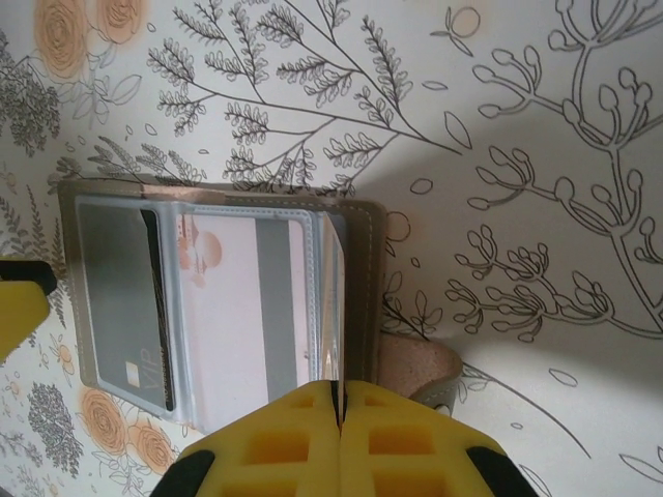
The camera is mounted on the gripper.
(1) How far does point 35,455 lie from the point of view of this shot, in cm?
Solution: The depth is 26.9 cm.
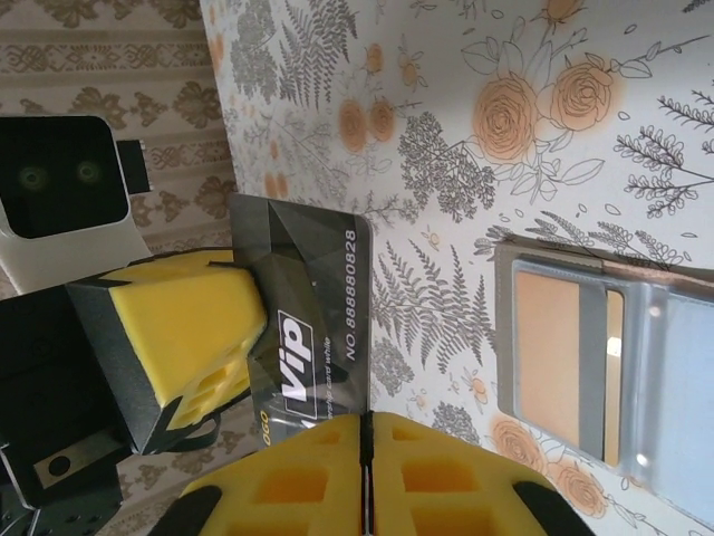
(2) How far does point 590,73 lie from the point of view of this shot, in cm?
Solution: The depth is 17.2 cm.
